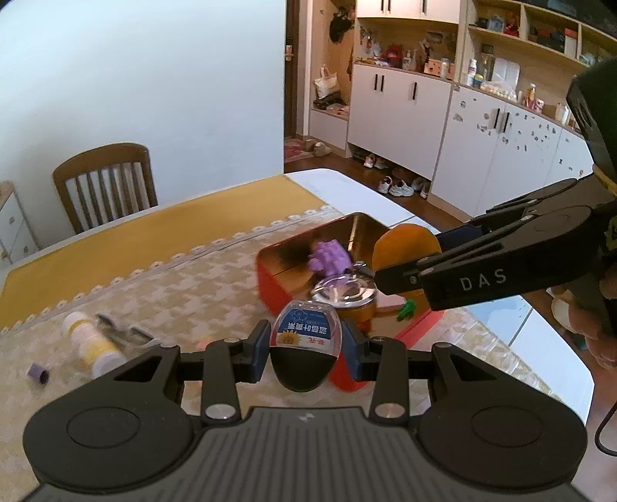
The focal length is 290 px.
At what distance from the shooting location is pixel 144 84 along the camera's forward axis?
2.706 feet

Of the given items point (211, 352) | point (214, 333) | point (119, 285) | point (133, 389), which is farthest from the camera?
point (119, 285)

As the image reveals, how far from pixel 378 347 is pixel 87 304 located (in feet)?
1.331

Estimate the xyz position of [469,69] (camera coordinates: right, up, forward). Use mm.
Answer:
(1139, 1306, 1455)

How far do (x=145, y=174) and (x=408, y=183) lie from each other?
2.017m

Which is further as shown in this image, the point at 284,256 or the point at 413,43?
the point at 413,43

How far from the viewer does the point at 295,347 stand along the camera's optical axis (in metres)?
0.139

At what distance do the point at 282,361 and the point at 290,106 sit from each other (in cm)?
321.1

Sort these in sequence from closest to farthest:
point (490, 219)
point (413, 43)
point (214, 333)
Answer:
point (490, 219) < point (214, 333) < point (413, 43)

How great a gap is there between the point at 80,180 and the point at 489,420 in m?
1.269

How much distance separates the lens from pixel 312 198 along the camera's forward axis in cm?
55.7

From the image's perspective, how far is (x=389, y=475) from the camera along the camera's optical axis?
39 millimetres

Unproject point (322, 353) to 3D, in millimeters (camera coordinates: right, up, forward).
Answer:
(8, -47, 138)

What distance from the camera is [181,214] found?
0.498 m

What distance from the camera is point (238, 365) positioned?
0.100 m

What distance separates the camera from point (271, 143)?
1325mm

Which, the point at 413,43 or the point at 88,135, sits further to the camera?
the point at 413,43

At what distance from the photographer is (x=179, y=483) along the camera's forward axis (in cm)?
3.6

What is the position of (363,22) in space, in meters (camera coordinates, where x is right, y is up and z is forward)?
(0.506, 2.040, 1.865)

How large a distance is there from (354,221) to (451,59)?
7.058 ft

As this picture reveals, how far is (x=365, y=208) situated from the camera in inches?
21.41

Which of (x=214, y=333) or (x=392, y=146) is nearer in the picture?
(x=214, y=333)

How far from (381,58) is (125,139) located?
224.8cm
